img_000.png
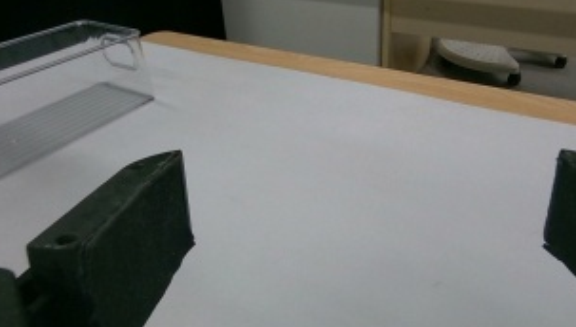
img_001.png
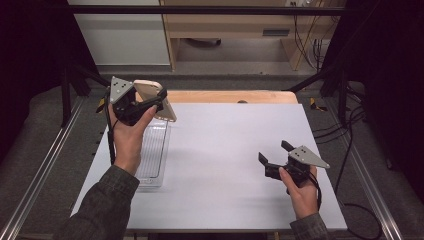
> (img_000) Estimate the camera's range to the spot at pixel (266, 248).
about 265 mm
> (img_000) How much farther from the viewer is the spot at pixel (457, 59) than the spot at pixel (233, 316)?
about 1606 mm
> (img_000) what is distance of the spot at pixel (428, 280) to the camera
about 231 mm
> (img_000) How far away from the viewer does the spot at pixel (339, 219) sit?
about 279 mm
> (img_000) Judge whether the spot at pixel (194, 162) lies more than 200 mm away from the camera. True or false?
true
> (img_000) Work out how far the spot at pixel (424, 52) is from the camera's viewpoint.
about 1956 mm
